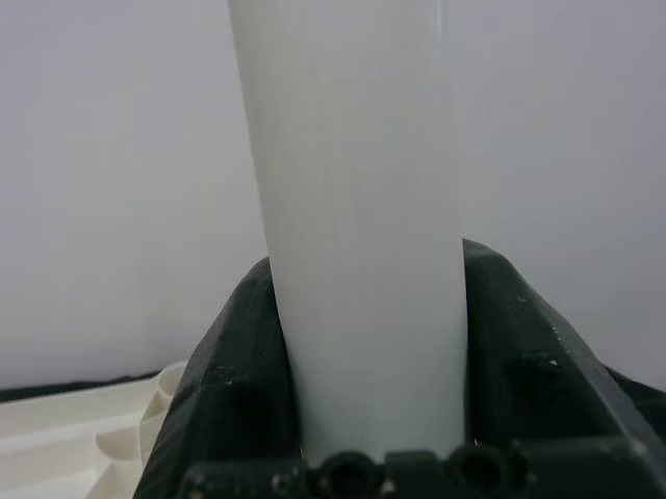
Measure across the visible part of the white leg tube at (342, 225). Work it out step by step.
Physical size ~ 3.0 cm
Edge pixels: (265, 232), (457, 217)
Size in the image = sqrt((457 - 265)**2 + (232 - 217)**2) = 193 px
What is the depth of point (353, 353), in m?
0.06
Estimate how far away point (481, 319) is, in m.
0.07
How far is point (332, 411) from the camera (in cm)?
6.7
